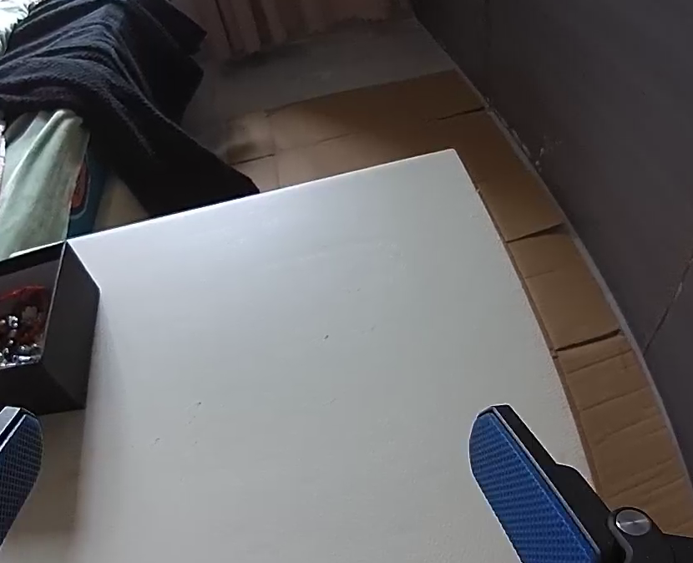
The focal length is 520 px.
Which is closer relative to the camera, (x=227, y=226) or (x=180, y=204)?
(x=227, y=226)

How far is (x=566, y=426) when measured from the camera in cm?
25.3

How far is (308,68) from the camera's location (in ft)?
4.868

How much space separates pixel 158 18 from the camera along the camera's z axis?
1.084m

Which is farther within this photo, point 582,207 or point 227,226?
point 582,207

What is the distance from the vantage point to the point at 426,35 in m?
1.511

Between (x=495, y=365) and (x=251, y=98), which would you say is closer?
(x=495, y=365)

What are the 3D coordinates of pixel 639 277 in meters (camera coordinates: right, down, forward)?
(0.454, -0.002, 0.701)

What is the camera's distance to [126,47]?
919 mm

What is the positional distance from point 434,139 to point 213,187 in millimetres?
526

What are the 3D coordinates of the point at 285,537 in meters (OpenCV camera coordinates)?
(-0.027, 0.132, 0.242)

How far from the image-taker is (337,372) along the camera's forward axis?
1.004 ft

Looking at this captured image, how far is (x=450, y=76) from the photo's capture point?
133.5cm

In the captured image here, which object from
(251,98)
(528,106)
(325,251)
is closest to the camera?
(325,251)

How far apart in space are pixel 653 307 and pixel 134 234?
0.701 metres

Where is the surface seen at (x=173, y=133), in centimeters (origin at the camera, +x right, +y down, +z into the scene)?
(-30.9, -27.1, 87.0)

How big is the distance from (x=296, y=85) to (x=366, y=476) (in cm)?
135.4

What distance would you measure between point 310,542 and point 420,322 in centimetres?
14.7

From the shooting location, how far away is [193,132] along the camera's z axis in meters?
1.349

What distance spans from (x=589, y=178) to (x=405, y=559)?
0.759 metres

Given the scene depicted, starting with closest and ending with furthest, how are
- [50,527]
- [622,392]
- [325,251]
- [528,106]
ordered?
[50,527] → [325,251] → [622,392] → [528,106]

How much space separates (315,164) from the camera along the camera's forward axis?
3.816 feet

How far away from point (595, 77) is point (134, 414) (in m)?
0.759
